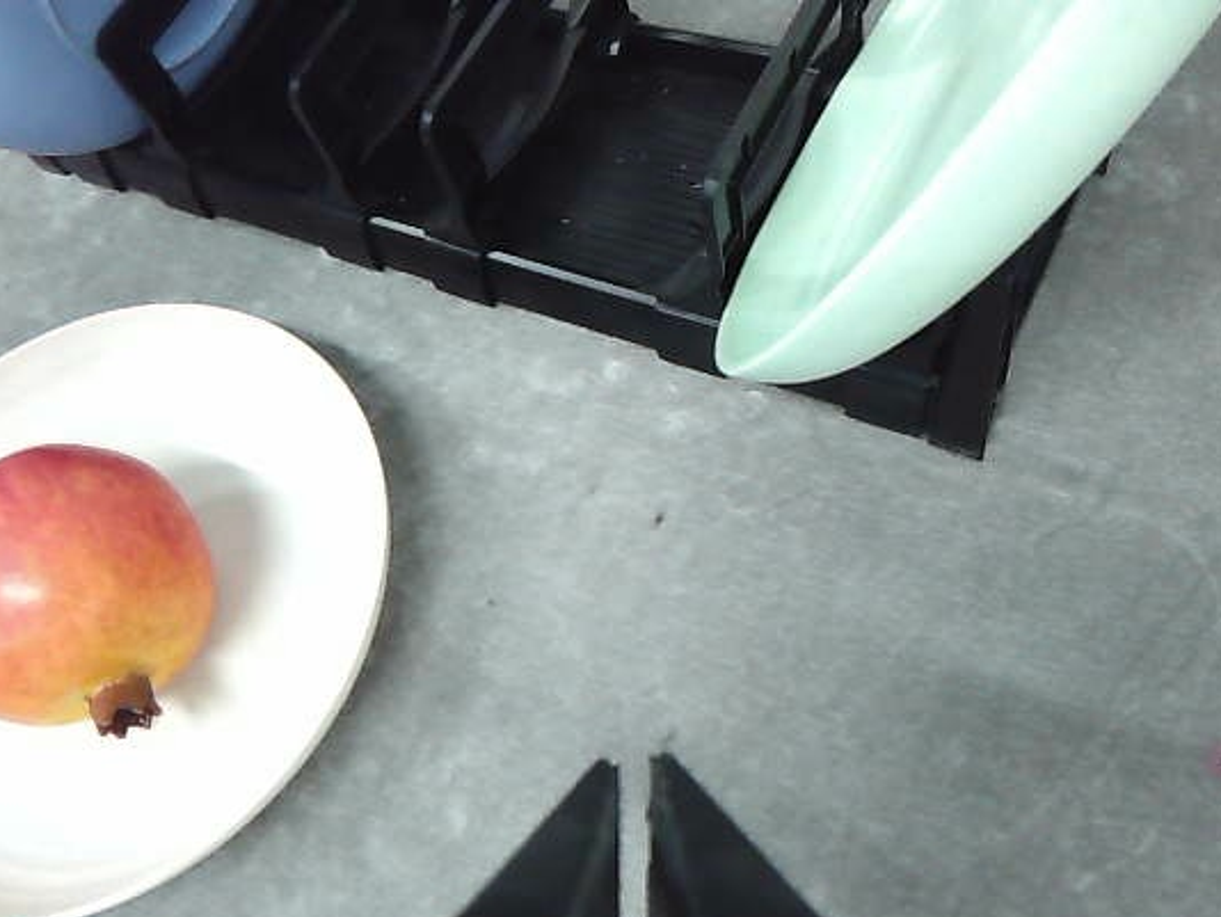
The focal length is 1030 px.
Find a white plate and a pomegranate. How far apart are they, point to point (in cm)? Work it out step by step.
White plate: at (21, 824), depth ≈ 31.0 cm
Pomegranate: at (56, 588), depth ≈ 26.4 cm
Difference in the image plane ≈ 8.0 cm
Depth difference = 31.0 - 26.4 = 4.6 cm
Straight-line distance = sqrt(difference in the image plane^2 + depth difference^2) = sqrt(8.0^2 + 4.6^2) = 9.2 cm
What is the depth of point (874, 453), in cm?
30.1
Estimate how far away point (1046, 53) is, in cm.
15.6
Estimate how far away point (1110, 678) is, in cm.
26.2
